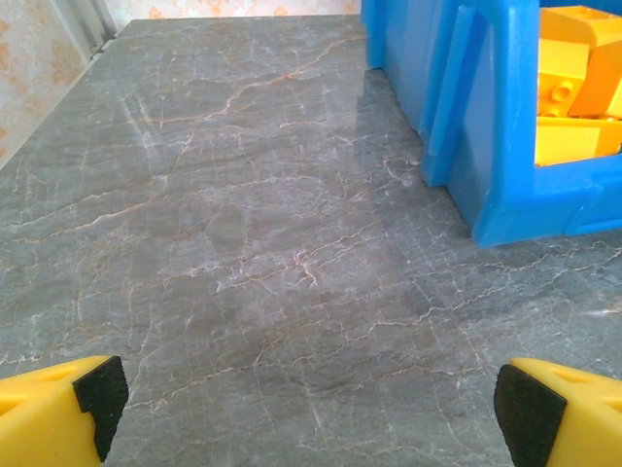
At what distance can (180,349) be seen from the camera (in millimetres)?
176

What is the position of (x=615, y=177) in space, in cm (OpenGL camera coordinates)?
(12.5, 2.3, -15.3)

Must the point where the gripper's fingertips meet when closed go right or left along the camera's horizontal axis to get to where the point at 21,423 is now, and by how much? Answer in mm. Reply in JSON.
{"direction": "left", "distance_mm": 48}

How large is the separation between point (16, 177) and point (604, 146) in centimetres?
36.2

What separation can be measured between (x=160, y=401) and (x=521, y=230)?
173mm

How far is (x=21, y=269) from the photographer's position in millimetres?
211

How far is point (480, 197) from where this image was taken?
175mm

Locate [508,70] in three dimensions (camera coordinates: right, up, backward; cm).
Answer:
(6.9, 5.6, -13.0)

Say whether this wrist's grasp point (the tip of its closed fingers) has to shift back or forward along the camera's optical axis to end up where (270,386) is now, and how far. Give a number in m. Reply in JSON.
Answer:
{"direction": "forward", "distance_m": 0.070}

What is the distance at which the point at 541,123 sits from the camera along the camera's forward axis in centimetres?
19.1

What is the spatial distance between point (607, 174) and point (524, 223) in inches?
1.40

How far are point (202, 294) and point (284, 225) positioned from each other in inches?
2.31

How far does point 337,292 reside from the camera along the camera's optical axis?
0.620 ft

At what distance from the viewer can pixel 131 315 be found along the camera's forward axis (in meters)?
0.189

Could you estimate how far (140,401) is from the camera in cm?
16.3

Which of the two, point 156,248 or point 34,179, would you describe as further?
point 34,179

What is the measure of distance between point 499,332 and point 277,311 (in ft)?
0.334

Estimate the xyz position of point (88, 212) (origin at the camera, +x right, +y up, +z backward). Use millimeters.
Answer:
(-135, 14, -235)

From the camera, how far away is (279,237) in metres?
0.212

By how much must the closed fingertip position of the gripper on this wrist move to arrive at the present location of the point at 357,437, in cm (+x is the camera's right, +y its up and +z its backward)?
(1.9, -4.5, -5.5)

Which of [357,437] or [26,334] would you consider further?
[26,334]

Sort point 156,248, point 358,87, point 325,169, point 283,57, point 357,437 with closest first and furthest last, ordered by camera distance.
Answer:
point 357,437 < point 156,248 < point 325,169 < point 358,87 < point 283,57

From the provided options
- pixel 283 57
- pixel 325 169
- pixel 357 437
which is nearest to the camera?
pixel 357 437

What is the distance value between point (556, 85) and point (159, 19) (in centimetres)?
38.4

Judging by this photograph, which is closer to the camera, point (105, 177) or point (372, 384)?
point (372, 384)

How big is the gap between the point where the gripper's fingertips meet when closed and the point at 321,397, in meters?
0.074

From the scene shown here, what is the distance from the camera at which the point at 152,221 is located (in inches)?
8.92
